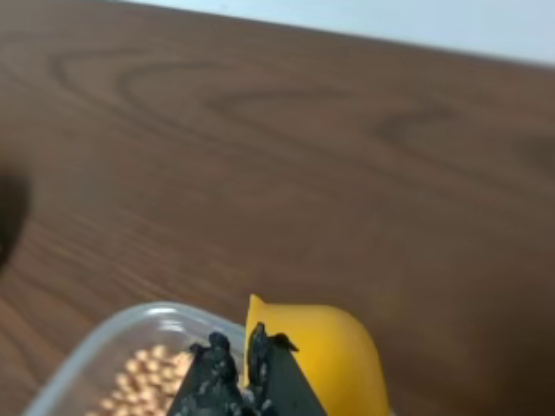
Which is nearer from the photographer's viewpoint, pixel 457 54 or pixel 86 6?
pixel 457 54

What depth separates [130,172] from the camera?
17.22 inches

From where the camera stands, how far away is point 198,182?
0.42 meters

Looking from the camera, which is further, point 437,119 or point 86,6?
point 86,6

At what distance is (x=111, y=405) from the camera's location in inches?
10.43

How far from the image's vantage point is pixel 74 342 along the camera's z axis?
13.83 inches

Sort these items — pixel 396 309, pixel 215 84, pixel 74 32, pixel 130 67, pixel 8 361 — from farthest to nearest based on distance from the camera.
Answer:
pixel 74 32 > pixel 130 67 > pixel 215 84 > pixel 8 361 > pixel 396 309

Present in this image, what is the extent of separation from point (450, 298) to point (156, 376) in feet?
0.52

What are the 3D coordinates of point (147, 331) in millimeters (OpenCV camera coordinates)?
(-59, 56, 270)

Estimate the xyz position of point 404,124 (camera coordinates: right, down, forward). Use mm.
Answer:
(85, -57, 417)

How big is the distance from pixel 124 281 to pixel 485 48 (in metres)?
0.30

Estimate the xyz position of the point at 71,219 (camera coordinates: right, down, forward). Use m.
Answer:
(-0.147, 0.008, 0.417)

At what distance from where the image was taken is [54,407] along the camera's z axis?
0.826ft

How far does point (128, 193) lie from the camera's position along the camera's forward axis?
16.65 inches

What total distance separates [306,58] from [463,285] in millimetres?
234

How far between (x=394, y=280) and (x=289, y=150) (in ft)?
0.41

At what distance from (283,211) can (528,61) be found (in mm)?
206

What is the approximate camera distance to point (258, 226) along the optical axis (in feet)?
1.26

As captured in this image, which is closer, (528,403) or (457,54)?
(528,403)

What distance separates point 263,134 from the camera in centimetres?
43.7

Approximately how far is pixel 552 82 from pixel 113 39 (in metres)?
0.38

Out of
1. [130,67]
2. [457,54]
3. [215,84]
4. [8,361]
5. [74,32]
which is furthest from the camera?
[74,32]

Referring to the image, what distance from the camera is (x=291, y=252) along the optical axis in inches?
14.42
